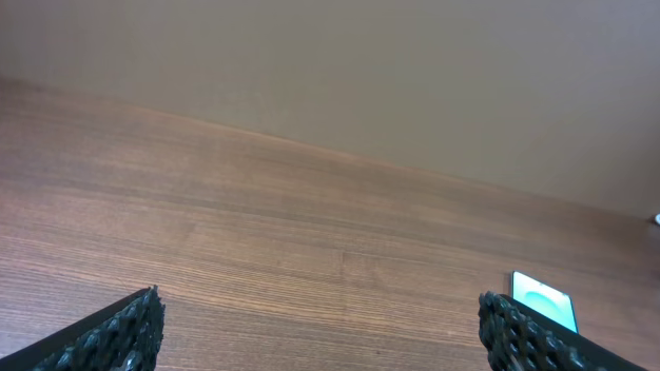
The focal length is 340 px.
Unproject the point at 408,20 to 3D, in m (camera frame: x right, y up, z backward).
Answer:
(0.121, 0.255, -0.527)

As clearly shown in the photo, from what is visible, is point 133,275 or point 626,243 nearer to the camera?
point 133,275

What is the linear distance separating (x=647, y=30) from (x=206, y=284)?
0.74 metres

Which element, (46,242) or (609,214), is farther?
(609,214)

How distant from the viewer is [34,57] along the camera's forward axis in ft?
1.76

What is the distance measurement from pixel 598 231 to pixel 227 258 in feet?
2.16

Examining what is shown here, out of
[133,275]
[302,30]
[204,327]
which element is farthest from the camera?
[302,30]

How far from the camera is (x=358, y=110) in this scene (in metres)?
0.60

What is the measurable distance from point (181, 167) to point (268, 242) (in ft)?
0.58

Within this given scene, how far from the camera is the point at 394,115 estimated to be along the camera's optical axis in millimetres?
604

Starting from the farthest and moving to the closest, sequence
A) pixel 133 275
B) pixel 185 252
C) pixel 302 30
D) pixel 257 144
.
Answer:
pixel 257 144, pixel 302 30, pixel 185 252, pixel 133 275

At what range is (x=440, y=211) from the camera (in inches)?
20.92

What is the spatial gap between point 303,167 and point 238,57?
205 millimetres

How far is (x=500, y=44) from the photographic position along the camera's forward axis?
0.55 m

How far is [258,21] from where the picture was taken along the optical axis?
1.712ft

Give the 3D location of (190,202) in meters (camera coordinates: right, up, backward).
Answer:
(-0.162, -0.020, -0.394)

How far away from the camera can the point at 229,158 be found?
1.655ft

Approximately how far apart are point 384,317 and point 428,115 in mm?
397

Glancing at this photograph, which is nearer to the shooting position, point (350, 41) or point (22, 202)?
point (22, 202)

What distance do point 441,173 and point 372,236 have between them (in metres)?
0.30

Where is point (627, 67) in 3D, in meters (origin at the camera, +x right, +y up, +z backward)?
(0.501, 0.198, -0.573)

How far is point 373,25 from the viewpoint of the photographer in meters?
0.53

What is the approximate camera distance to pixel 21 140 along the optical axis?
41.2cm
